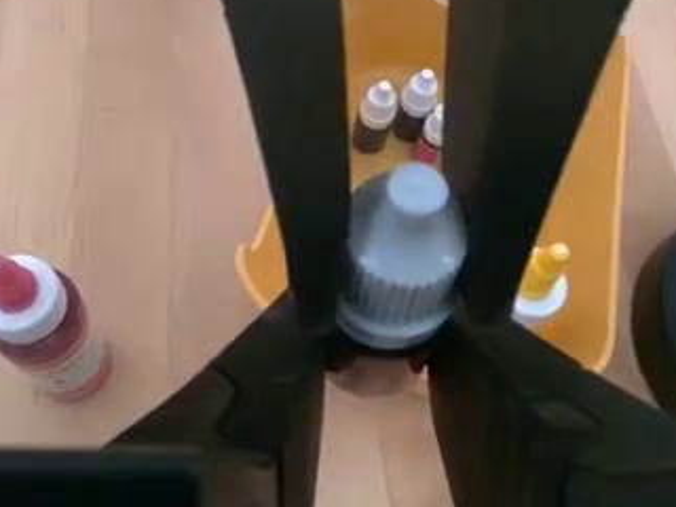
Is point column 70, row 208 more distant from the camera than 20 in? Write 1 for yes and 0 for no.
0

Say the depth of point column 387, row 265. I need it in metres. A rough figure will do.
It's 0.07 m away.

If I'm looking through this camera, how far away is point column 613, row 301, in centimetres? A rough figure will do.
It's roughly 26 cm from the lens.

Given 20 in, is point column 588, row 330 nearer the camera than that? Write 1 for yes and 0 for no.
1

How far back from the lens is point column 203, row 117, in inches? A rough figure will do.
Estimated at 14 in.

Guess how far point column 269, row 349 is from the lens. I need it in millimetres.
About 80 mm.

